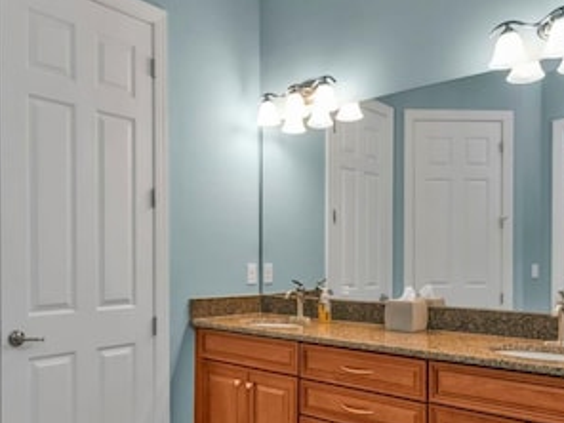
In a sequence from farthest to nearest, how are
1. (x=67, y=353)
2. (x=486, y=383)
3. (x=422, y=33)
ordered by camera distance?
(x=422, y=33) > (x=67, y=353) > (x=486, y=383)

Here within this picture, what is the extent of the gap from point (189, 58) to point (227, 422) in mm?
1921

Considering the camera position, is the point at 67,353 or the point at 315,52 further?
the point at 315,52

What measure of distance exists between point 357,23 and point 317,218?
105 cm

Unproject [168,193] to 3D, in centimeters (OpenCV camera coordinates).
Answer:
(-59, -8, 273)

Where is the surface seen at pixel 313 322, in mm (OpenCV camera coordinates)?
(164, 608, 2821)

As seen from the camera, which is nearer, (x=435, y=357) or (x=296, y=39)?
(x=435, y=357)

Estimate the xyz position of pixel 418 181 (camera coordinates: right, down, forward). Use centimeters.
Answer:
(65, -13, 264)

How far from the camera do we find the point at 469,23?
2.60 metres

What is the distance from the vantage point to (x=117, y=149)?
8.23ft

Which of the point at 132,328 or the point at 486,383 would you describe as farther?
the point at 132,328

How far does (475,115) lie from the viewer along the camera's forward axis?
8.28 ft

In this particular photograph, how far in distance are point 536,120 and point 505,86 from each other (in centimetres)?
21

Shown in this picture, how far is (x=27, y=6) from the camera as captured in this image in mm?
2239

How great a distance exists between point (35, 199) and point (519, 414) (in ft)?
6.57

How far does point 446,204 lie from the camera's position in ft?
8.35

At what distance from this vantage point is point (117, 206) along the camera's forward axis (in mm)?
2482

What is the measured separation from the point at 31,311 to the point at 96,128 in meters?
0.86

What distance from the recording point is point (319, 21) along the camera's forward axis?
3.12 m

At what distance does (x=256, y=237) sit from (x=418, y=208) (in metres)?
1.00

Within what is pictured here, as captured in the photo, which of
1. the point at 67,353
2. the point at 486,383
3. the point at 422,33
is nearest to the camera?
the point at 486,383

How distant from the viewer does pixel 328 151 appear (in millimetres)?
3031

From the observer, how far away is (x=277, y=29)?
3308 mm
